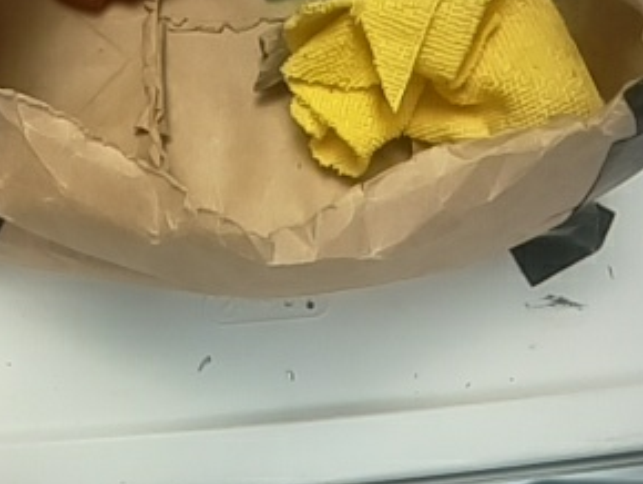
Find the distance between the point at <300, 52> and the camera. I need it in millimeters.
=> approx. 276 millimeters
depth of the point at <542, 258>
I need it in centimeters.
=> approx. 30.3 centimeters
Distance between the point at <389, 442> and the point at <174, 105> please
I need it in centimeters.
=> approx. 15.9 centimeters
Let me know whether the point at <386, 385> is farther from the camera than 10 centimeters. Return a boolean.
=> true
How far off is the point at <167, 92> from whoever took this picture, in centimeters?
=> approx. 29.6 centimeters
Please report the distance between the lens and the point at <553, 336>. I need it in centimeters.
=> approx. 30.5 centimeters
